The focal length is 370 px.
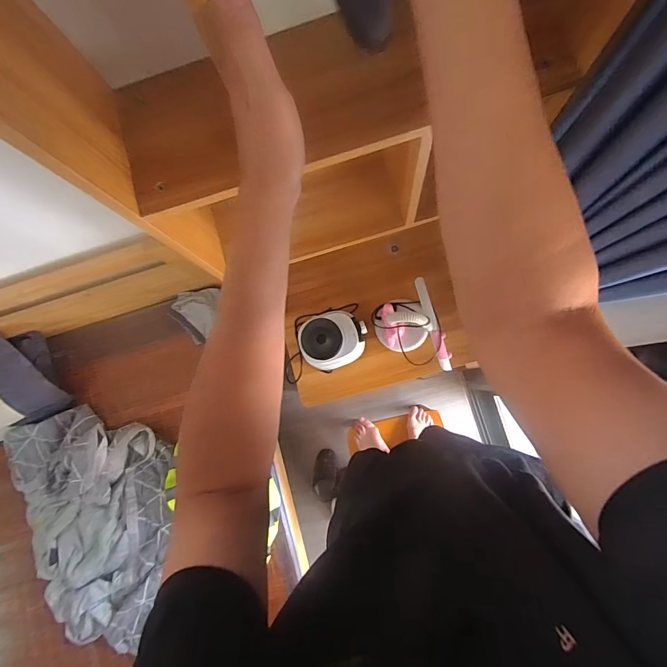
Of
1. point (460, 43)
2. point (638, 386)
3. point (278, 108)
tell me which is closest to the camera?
point (638, 386)

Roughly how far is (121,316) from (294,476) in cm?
112.7

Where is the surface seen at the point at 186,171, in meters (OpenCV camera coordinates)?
(-0.213, -0.235, 0.541)

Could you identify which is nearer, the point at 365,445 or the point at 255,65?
the point at 255,65

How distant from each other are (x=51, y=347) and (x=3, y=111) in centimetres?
152.2

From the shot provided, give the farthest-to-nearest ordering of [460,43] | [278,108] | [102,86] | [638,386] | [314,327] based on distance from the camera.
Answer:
[314,327]
[102,86]
[278,108]
[460,43]
[638,386]

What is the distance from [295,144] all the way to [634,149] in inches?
13.30

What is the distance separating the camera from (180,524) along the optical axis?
0.928ft

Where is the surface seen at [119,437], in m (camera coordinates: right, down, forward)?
(-0.840, 0.412, 1.452)

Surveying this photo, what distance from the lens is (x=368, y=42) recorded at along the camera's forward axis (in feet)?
0.895

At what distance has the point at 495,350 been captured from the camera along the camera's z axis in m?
0.268

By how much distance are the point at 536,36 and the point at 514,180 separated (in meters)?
0.416

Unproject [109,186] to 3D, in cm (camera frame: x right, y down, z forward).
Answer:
(-26.5, -17.3, 44.1)

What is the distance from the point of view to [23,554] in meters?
1.647

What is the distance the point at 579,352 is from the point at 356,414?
5.978 feet

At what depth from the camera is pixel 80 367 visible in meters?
1.500

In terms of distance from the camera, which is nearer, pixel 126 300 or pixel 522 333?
pixel 522 333

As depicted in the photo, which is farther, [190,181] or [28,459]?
[28,459]

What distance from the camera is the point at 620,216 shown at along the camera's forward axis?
0.410 meters

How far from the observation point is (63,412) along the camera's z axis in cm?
148.3

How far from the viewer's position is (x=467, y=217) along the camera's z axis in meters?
0.249

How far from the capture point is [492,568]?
10.36 inches

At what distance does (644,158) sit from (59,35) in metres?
0.629
